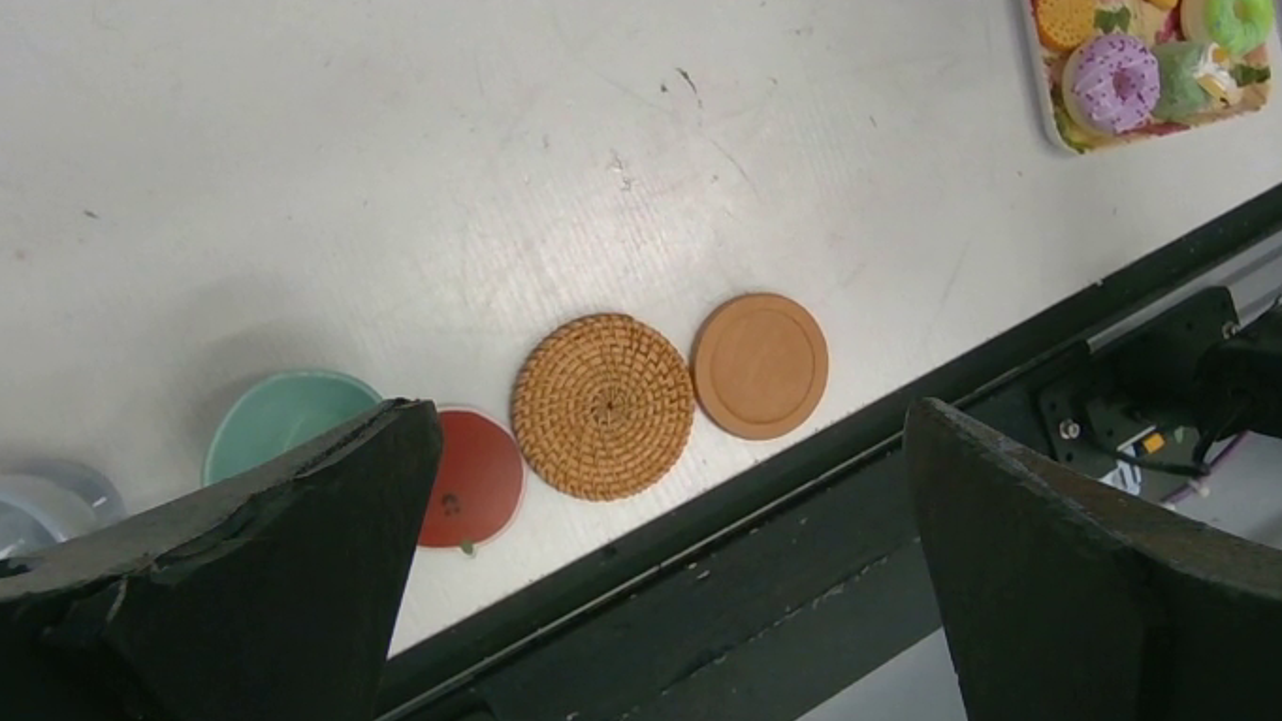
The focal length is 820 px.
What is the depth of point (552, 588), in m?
0.48
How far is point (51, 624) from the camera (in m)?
0.06
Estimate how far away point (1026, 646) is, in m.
0.10
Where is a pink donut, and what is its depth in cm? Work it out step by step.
Pixel: (1109, 76)
Edge pixels: (1112, 34), (1112, 134)
Size in the image = 134 - 34 = 100 px
Actual size: about 6.7 cm
Distance from the camera = focal length * actual size / size in the image = 820 * 6.7 / 100 = 54.9 cm
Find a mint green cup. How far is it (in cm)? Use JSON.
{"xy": [300, 401], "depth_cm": 40.1}
